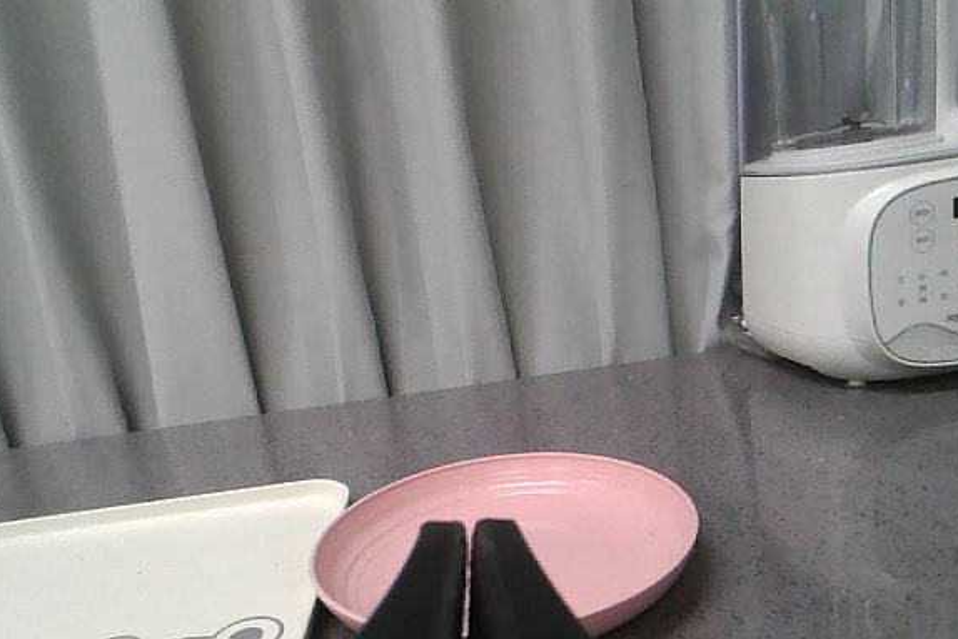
- What's the horizontal offset of the pink plate located at (596,531) from the tool tip in this view (cm)?
- 7.2 centimeters to the right
- How far forward along the gripper's axis does the pink plate located at (596,531) sit relative to the gripper's fingertips (cm)?
- 28.7 centimeters
